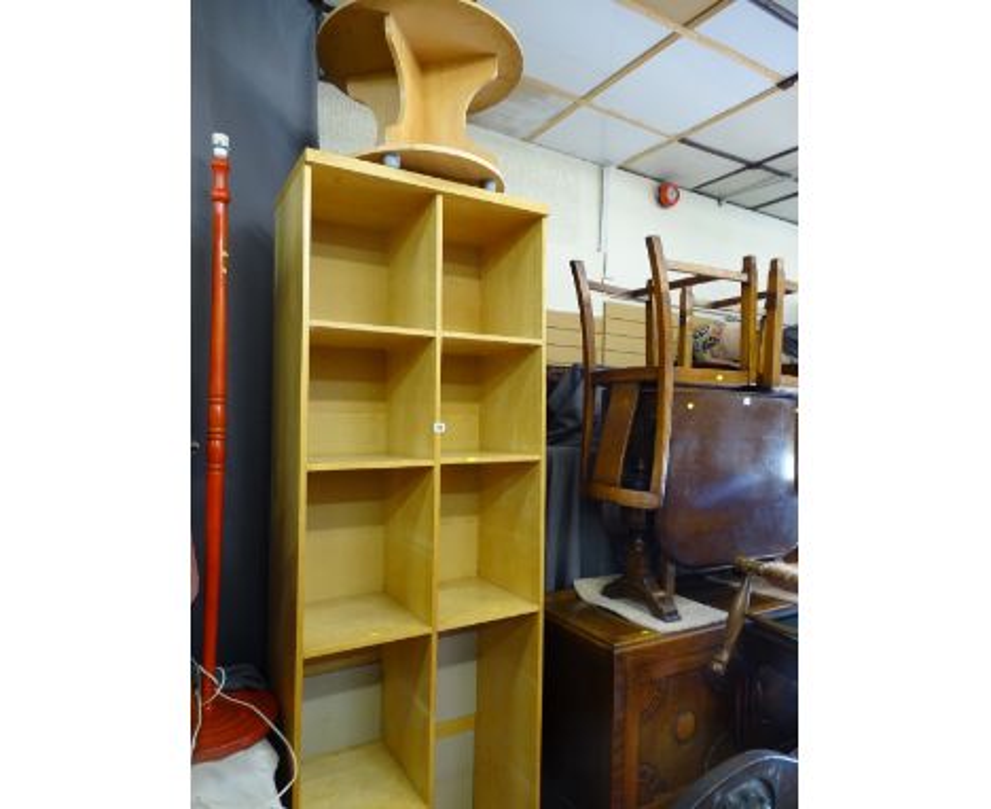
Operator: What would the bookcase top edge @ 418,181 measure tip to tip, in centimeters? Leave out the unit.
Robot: 66
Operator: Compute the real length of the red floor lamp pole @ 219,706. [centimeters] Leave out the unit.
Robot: 163
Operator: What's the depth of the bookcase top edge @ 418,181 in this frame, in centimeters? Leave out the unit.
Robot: 190
